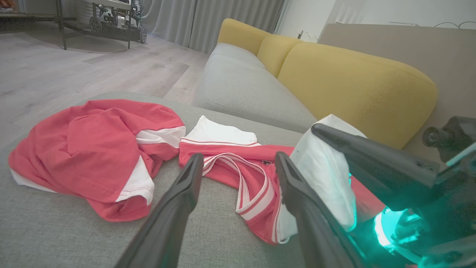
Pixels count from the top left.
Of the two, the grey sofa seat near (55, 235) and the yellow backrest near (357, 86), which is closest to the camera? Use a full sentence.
In this photo, of the grey sofa seat near (55, 235) and the yellow backrest near (357, 86), the one closer to the camera is the grey sofa seat.

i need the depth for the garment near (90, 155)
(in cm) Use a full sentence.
The camera is separated from the garment near (90, 155) by 19.0 cm.

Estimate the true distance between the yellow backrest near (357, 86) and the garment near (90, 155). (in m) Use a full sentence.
The distance from the yellow backrest near (357, 86) to the garment near (90, 155) is 0.840 m.

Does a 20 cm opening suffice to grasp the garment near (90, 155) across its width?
yes

